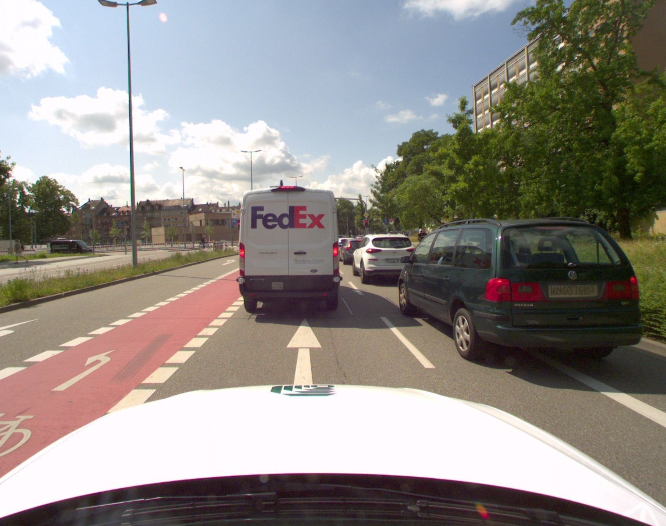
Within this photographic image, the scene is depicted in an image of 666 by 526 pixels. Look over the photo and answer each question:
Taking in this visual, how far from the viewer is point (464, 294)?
4923 mm

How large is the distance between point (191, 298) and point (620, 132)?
19.2 metres

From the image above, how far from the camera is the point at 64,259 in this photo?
29.7 metres

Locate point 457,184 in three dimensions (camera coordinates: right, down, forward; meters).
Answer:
(4.09, -2.62, 13.41)

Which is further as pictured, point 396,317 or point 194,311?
point 194,311

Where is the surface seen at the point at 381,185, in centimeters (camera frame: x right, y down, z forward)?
(320, -536, 2716)

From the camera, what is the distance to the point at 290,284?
735 cm

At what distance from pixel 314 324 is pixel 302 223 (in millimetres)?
1856

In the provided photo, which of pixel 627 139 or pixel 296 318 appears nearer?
pixel 296 318

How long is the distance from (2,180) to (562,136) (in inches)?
1563

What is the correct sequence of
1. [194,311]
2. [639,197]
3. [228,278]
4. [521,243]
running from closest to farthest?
[521,243] → [194,311] → [228,278] → [639,197]

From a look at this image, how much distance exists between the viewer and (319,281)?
741 centimetres

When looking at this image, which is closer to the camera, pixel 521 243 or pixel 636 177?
pixel 521 243

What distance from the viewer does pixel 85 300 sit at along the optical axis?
9619mm

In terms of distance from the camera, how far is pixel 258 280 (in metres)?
7.43

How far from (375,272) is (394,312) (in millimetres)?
4540

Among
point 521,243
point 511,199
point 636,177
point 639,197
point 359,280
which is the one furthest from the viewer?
point 511,199

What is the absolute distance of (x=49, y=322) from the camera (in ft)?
22.7

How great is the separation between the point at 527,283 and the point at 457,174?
8.92 meters

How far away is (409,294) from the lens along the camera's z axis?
7.51 meters

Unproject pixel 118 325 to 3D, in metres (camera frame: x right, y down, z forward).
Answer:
(-3.87, 1.11, 6.70)

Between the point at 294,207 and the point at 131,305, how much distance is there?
4.78m

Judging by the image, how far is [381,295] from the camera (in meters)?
10.4
